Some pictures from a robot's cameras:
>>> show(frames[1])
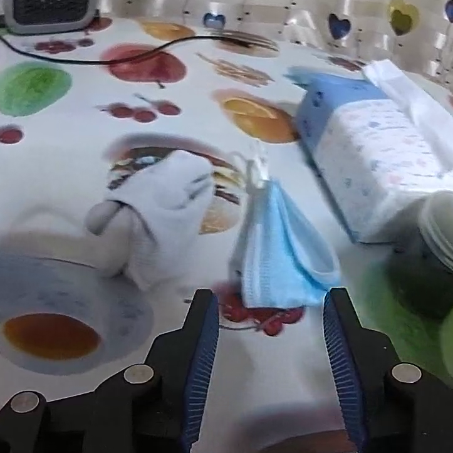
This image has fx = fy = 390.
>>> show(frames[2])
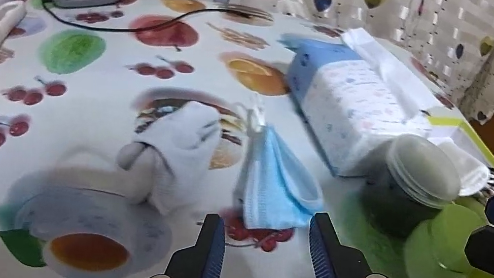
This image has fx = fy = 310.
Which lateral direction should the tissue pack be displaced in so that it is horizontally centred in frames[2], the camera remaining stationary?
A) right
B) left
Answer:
B
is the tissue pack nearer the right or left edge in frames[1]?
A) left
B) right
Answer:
B
